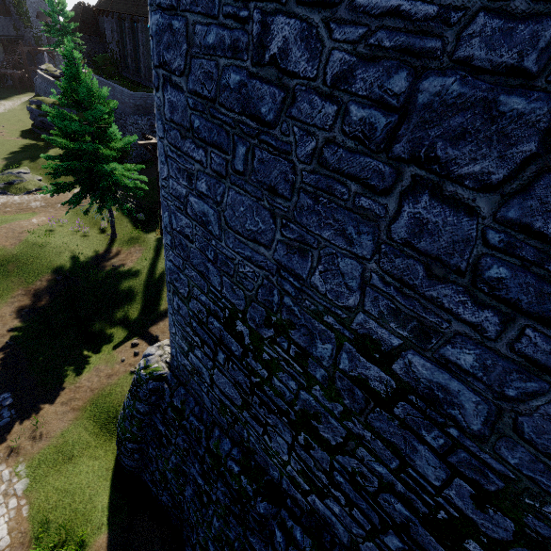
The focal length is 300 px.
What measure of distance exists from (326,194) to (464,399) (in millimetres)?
2082

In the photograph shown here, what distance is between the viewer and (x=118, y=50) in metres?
35.2

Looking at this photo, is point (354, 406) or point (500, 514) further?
point (354, 406)

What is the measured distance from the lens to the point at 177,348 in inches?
276

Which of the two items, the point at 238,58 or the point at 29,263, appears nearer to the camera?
the point at 238,58

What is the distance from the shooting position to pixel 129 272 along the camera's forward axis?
18.2 meters

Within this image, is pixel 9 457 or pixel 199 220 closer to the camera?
pixel 199 220

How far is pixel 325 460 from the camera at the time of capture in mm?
4255

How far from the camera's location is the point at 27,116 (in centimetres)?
4324

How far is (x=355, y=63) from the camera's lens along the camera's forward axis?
7.24ft

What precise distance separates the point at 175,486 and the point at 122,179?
16.5 meters

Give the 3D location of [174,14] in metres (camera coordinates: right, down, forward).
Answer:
(-1.13, -2.92, 3.33)

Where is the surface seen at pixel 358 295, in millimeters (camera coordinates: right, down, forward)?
(786, 187, 2896)

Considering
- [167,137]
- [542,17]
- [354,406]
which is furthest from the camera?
[167,137]

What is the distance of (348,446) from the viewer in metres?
3.80

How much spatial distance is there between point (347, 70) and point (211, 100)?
5.73 ft

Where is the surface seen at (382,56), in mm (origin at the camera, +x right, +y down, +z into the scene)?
(731, -1495, 2071)

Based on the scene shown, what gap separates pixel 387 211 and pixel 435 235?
40 centimetres

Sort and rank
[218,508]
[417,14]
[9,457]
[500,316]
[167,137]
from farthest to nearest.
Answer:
[9,457] > [218,508] > [167,137] > [500,316] > [417,14]

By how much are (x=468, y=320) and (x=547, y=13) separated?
180 centimetres

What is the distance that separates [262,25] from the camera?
2623mm

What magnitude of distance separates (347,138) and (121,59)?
4592cm

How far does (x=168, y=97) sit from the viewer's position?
394 cm
